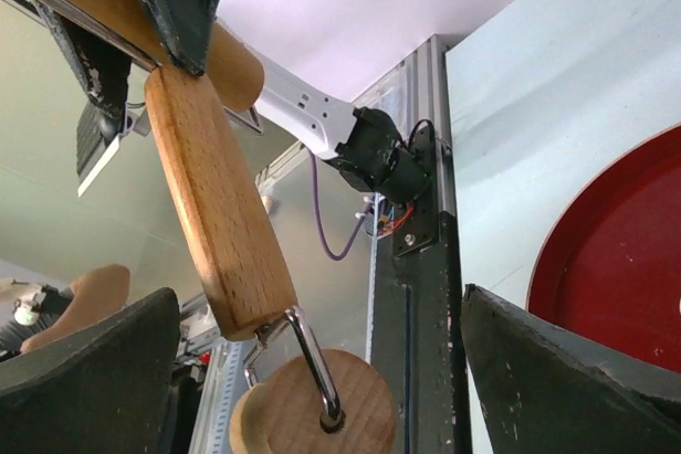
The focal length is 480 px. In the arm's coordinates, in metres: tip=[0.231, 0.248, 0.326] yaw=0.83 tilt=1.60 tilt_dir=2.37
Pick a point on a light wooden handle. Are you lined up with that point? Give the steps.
Light wooden handle: at (219, 207)
Where the gripper would land if lowered vertically: (320, 291)
Error right in the picture ≈ 0.003 m
Error up in the picture ≈ 0.008 m
Picture right, in the arm's axes = (cos(yaw), sin(yaw)) = (cos(0.83), sin(0.83)) = (0.675, 0.738)
Picture up, in the arm's axes = (-sin(yaw), cos(yaw)) = (-0.738, 0.675)
Move = error right · picture right + error up · picture up = 0.003 · (0.675, 0.738) + 0.008 · (-0.738, 0.675) = (-0.004, 0.008) m
Target = tip + move = (0.231, 0.248) + (-0.004, 0.008) = (0.227, 0.256) m
Length of the move = √((-0.004)² + 0.008²) = 0.009 m
Lined up (within 0.02 m)? 0.009 < 0.02, so yes
